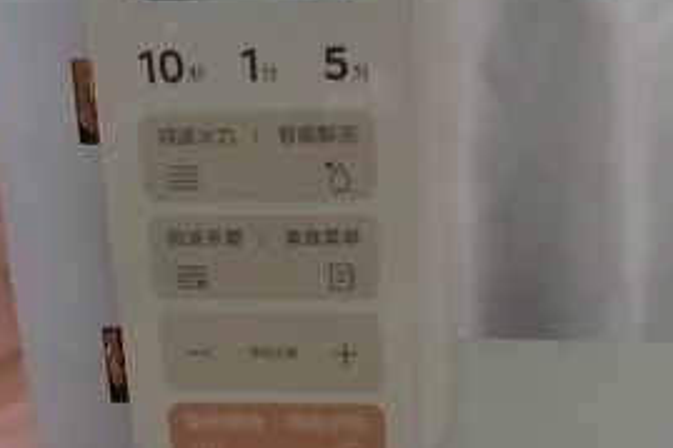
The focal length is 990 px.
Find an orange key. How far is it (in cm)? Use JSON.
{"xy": [281, 441], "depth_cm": 26.9}
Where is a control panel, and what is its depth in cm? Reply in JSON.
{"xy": [253, 198], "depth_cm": 24.9}
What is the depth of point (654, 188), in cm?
57.4
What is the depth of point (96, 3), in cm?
23.7
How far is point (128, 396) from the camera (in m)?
0.27
